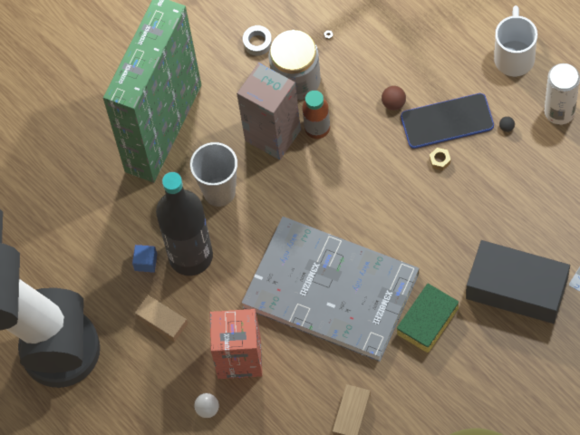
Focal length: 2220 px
The distance between the lens and the ball at pixel <393, 98> is 3.82 metres.
The phone at pixel <447, 120> and the ball at pixel <393, 98> sit about 0.10 metres from each other.
The camera sees the phone at pixel <447, 120> at a depth of 3.83 metres.
As the crow flies, the spot at <117, 128> to the box at pixel <269, 111> is 0.25 metres.
The distance between the lens and the spot at <530, 189> is 3.78 metres.
The estimated depth of the spot at <117, 128> from the camera is 3.67 metres.
Measured from the camera, the box at pixel <269, 111> is 3.66 metres away.
